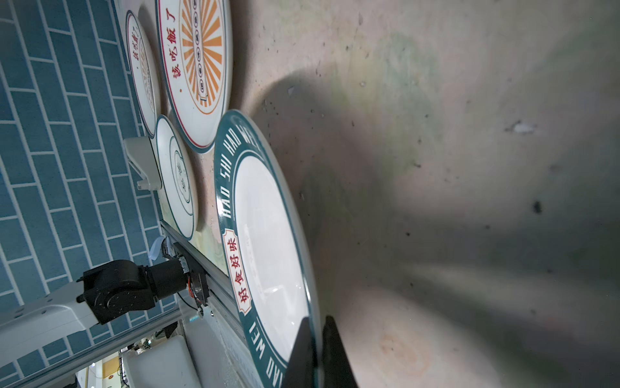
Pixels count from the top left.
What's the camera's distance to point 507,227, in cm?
About 7.2 cm.

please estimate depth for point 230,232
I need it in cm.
About 20.1 cm.

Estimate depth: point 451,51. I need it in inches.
About 2.9 in.

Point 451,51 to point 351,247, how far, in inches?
About 3.5 in.

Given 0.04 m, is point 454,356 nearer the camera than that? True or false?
False.

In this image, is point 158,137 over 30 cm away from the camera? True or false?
True.

